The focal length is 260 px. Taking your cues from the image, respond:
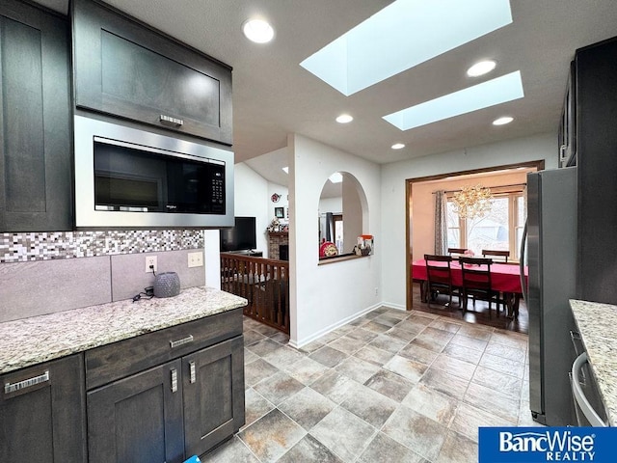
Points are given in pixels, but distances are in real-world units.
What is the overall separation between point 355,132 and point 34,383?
2968mm

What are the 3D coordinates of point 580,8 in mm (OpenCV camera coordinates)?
(1322, -1084, 1251)

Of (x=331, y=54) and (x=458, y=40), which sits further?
(x=331, y=54)

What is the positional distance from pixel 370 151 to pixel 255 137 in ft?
5.31

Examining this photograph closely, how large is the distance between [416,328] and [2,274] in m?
3.81

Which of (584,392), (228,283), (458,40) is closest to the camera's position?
(584,392)

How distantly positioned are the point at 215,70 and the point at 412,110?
6.91 feet

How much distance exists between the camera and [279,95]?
202cm

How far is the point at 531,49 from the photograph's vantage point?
154cm

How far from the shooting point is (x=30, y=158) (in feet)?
3.77

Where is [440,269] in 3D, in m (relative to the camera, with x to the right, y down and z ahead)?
(2.14, 0.62, 4.18)

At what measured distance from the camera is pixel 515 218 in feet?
19.1

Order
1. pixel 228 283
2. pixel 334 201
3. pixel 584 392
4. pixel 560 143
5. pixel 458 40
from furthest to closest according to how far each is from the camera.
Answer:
pixel 334 201 > pixel 228 283 > pixel 560 143 > pixel 458 40 > pixel 584 392

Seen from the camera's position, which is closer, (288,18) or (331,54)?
(288,18)

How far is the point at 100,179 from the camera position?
120 cm

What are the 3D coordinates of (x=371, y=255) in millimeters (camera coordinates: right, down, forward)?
(1009, 377, 4117)

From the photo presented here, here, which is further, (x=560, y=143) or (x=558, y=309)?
(x=560, y=143)

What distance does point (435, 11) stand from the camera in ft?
5.27

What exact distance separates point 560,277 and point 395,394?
1446 millimetres

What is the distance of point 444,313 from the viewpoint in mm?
4078

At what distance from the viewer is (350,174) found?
148 inches

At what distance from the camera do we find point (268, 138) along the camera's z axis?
304cm

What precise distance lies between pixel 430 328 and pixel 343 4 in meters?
3.55
